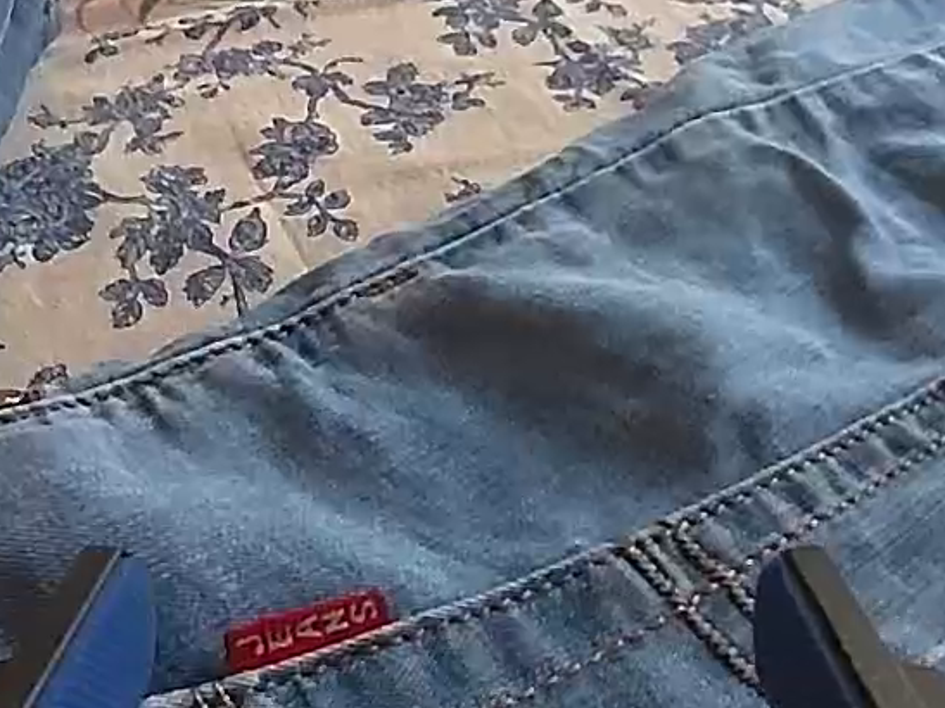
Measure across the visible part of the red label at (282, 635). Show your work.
Real size ≈ 2.3 cm
Edges: (225, 653), (387, 603)
Size in the image = √((387 − 225)² + (653 − 603)²) = 170 px
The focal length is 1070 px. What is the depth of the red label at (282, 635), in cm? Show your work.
Depth = focal length × real size ÷ size in the image = 1070 × 2.3 ÷ 170 = 14.5 cm
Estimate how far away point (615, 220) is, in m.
0.216
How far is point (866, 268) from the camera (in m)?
0.199
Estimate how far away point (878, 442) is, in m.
0.161
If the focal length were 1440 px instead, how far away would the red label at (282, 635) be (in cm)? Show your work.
Depth = focal length × real size ÷ size in the image = 1440 × 2.3 ÷ 170 = 19.5 cm
